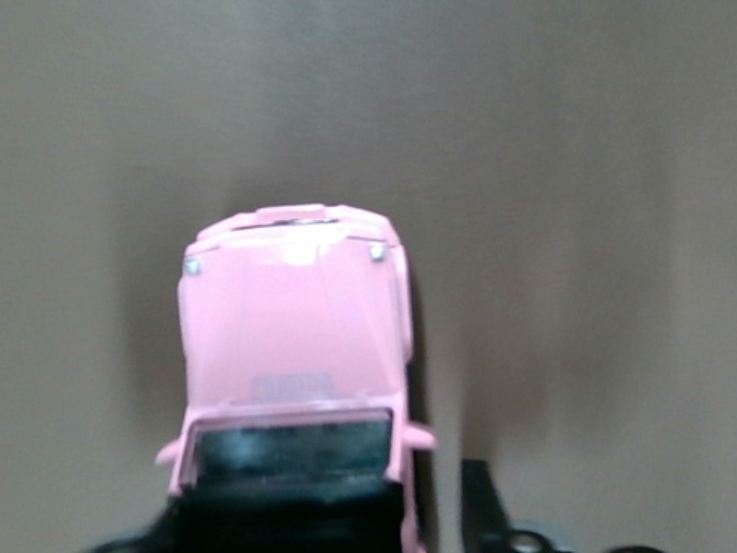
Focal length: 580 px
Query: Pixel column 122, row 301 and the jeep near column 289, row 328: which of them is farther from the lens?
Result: Pixel column 122, row 301
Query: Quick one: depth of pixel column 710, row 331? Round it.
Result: Roughly 15 centimetres
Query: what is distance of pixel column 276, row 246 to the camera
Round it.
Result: Roughly 12 centimetres
